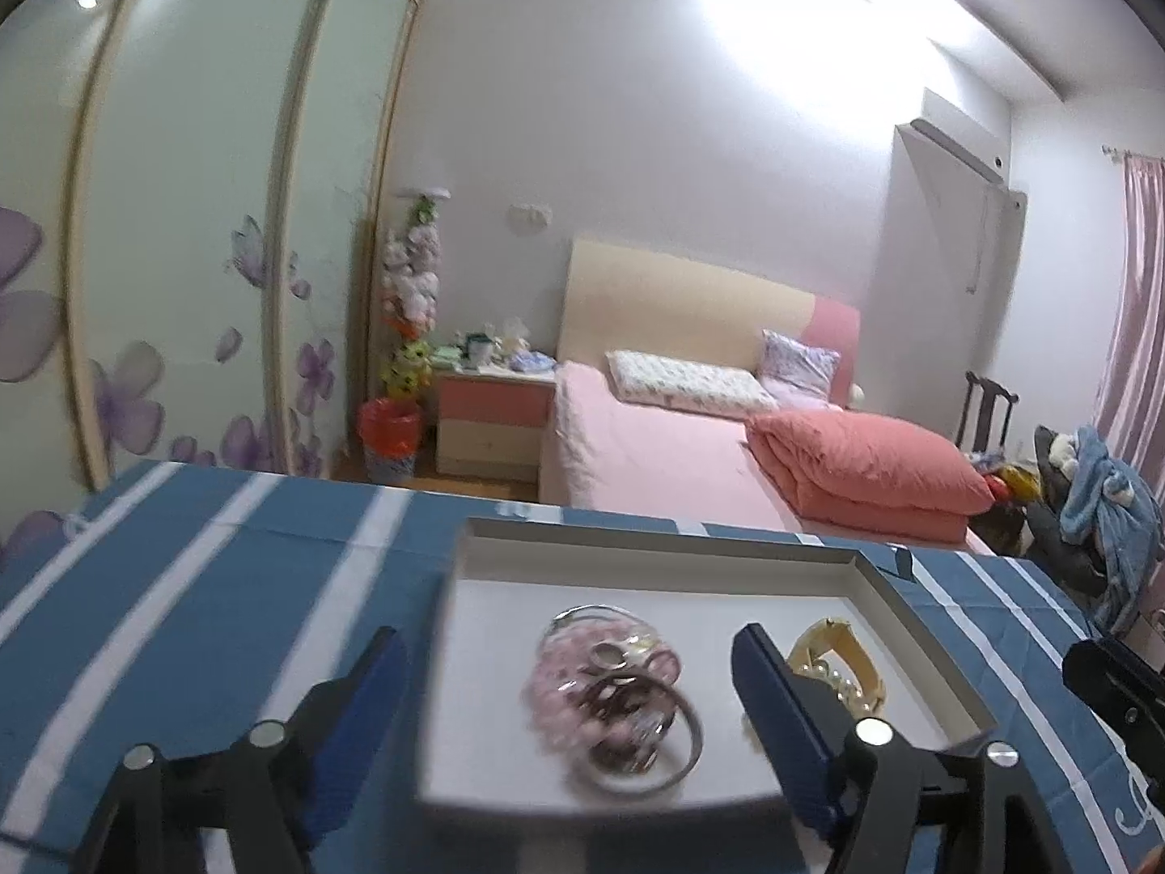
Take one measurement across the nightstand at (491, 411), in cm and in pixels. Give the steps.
True size ≈ 45.7 cm
Opposite edges: (486, 477), (496, 366)
Apparent size = √((496 - 486)² + (477 - 366)²) = 111 px
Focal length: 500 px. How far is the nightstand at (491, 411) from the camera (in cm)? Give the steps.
Depth = focal length × true size / apparent size = 500 × 45.7 / 111 = 205.9 cm
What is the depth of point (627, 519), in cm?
42.8
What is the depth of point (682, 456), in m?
1.426
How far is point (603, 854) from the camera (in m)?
0.172
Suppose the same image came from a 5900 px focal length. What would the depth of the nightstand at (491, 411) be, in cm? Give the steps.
Depth = focal length × true size / apparent size = 5900 × 45.7 / 111 = 2429.1 cm
